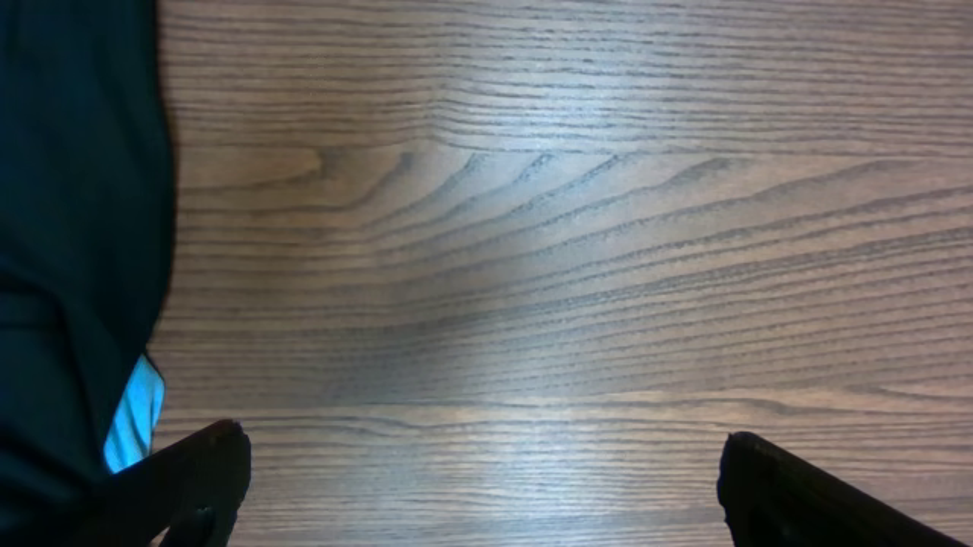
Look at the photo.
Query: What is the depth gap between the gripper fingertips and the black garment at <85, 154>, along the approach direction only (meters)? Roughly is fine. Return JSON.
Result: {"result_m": 0.12}
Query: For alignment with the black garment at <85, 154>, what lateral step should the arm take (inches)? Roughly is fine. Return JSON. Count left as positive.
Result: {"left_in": 6}
